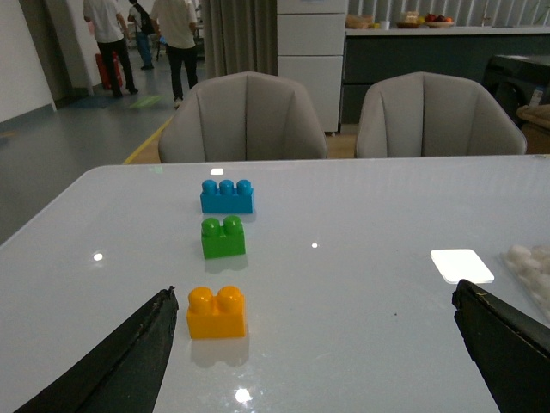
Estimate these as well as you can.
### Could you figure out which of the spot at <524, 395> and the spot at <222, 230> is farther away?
the spot at <222, 230>

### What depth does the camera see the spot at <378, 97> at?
around 98.8 centimeters

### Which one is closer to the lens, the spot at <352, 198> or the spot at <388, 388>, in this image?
the spot at <388, 388>

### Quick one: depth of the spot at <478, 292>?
around 9.0 centimeters

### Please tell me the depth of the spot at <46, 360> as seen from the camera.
around 38.2 centimeters

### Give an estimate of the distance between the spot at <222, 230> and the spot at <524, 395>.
around 46.2 centimeters

